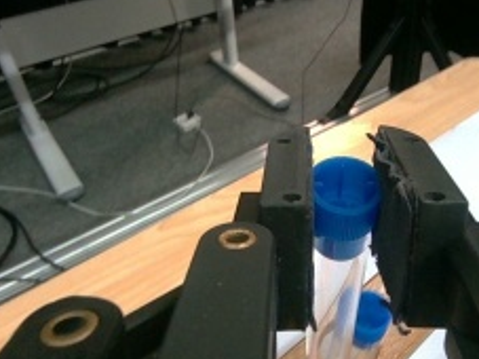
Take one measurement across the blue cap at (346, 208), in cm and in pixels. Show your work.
Actual span: about 2.2 cm
Edge pixels: (346, 157), (346, 258)
Apparent span = 258 - 157 = 101 px
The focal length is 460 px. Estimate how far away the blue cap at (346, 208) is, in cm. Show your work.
Depth = focal length * actual span / apparent span = 460 * 2.2 / 101 = 10.0 cm
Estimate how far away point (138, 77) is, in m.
1.844
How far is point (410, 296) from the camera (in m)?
0.081
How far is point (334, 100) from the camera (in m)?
1.688
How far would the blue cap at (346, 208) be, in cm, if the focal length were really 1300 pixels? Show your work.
Depth = focal length * actual span / apparent span = 1300 * 2.2 / 101 = 28.3 cm
